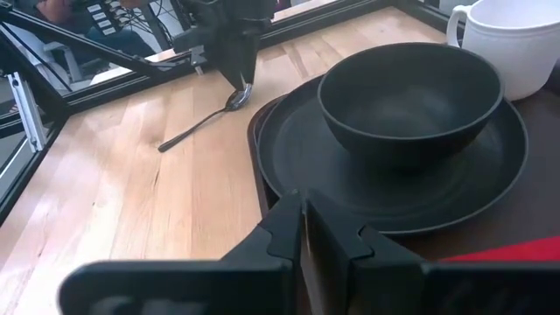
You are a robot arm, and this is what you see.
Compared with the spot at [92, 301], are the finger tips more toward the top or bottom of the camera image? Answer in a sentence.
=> The finger tips are closer to the top edge than the spot at [92, 301].
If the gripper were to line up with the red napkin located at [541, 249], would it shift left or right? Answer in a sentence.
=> To reach the red napkin located at [541, 249], the hand has to go right.
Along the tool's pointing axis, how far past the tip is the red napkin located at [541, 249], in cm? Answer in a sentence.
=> Looking down the gripper's axis, the fingertips are behind the red napkin located at [541, 249] by 6.8 cm.
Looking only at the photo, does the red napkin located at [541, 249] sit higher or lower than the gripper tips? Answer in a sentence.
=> In the photo, the red napkin located at [541, 249] appears lower than the gripper tips.
